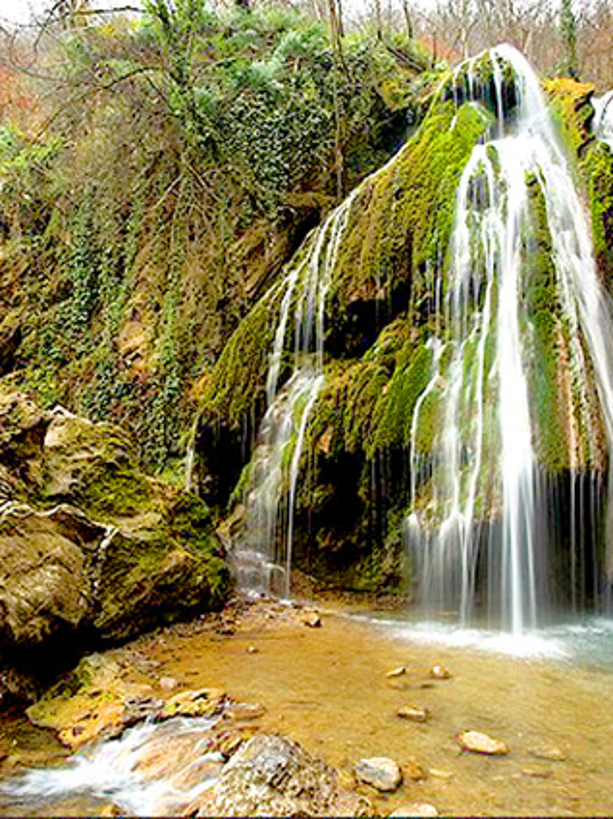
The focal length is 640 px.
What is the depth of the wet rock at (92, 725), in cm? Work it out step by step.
Endpoints: (57, 735), (128, 708)
Real size ≈ 43.7 cm
Size in the image = √((128 − 57)² + (735 − 708)²) = 76 px
Depth = focal length × real size / size in the image = 640 × 43.7 / 76 = 368.0 cm
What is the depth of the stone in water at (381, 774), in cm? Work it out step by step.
Endpoints: (355, 774), (402, 774)
Real size ≈ 20.7 cm
Size in the image = 402 − 355 = 47 px
Depth = focal length × real size / size in the image = 640 × 20.7 / 47 = 281.9 cm
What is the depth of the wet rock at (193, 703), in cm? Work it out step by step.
Endpoints: (162, 705), (226, 701)
Real size ≈ 37.4 cm
Size in the image = √((226 − 162)² + (705 − 701)²) = 64 px
Depth = focal length × real size / size in the image = 640 × 37.4 / 64 = 374.0 cm
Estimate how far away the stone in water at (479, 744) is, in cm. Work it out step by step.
Endpoints: (457, 737), (508, 749)
Real size ≈ 25.5 cm
Size in the image = √((508 − 457)² + (749 − 737)²) = 52 px
Depth = focal length × real size / size in the image = 640 × 25.5 / 52 = 313.8 cm
